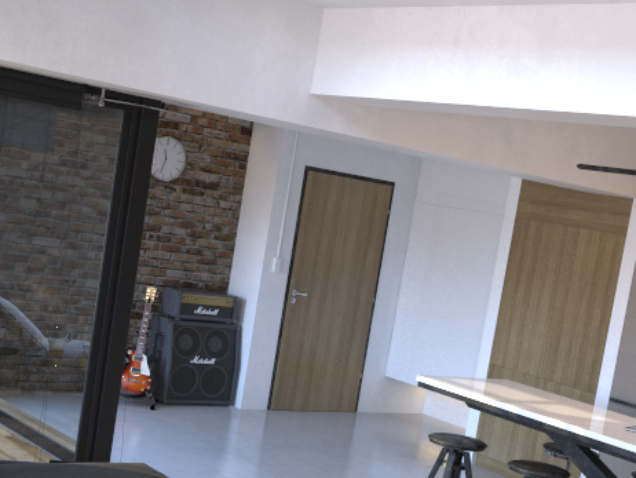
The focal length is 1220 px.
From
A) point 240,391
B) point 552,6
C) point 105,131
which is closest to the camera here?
point 552,6

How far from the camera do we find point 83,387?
21.9ft

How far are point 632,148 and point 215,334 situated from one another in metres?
3.93

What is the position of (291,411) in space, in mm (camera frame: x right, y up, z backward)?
(-237, -1512, -10696)

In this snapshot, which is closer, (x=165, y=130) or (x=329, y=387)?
(x=165, y=130)

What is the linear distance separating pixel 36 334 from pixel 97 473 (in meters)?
1.52

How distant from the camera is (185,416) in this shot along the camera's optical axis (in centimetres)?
972

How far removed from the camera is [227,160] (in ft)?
34.7

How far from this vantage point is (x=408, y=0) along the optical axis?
5860mm

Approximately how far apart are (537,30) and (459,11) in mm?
532

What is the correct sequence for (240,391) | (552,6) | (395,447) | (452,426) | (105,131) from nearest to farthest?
(552,6)
(105,131)
(395,447)
(240,391)
(452,426)

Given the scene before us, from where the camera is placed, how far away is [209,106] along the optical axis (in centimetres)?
642

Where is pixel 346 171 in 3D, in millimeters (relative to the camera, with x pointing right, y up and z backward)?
(252, 581, -10762)

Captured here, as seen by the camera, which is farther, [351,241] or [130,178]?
[351,241]

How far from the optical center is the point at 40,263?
655 cm

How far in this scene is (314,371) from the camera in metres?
10.8

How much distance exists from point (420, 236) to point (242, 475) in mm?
3784

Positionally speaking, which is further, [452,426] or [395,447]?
[452,426]

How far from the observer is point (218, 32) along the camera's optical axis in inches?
246

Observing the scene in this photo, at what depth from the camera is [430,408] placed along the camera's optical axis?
11596 millimetres

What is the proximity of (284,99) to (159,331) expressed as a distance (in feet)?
13.5

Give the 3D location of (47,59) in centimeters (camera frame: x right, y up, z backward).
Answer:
(-121, 80, -574)

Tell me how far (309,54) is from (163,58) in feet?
2.83
